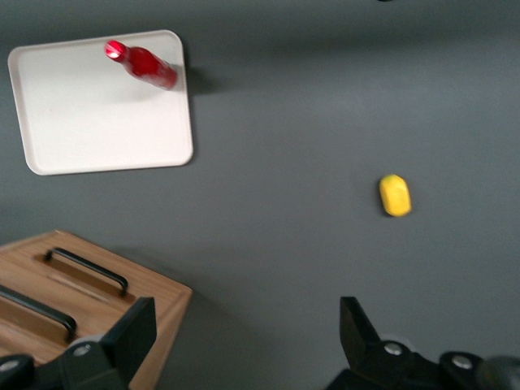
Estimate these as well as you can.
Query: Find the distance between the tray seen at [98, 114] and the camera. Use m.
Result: 0.658 m
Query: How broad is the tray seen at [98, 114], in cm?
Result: 27.0 cm
